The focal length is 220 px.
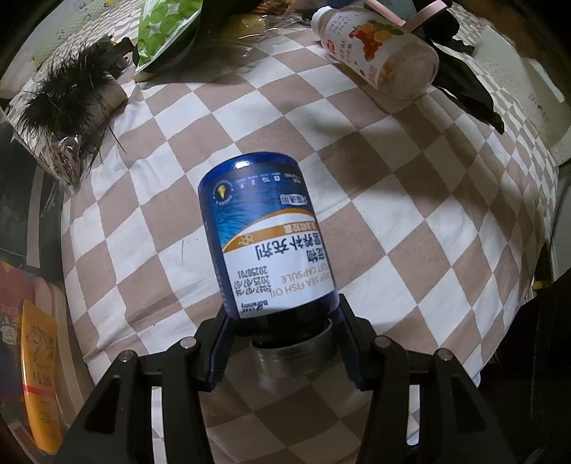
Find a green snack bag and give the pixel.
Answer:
[164, 32]

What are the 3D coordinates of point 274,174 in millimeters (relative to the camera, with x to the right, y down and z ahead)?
(-4, -30, 91)

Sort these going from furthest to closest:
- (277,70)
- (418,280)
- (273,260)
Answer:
(277,70)
(418,280)
(273,260)

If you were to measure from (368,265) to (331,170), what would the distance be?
62 millimetres

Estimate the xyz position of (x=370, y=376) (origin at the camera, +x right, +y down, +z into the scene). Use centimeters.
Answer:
(3.0, 4.6, 6.3)

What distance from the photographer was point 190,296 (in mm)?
115

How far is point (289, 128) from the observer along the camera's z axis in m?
0.135

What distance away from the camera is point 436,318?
0.114 m

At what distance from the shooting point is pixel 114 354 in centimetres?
10.4

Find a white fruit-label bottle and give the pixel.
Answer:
[375, 49]

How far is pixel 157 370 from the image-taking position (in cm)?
6.4

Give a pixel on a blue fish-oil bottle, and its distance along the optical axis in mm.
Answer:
(266,235), 86 mm

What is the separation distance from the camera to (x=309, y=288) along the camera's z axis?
8.7 cm

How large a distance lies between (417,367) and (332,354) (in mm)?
41

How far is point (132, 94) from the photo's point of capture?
0.452 ft

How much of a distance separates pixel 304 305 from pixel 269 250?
26mm

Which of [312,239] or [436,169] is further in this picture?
[436,169]

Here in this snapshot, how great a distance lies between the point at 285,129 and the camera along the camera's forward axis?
135mm

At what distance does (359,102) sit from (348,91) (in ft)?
0.051

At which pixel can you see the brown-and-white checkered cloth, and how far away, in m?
(410, 228), 0.123 m

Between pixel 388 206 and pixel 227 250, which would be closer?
pixel 227 250
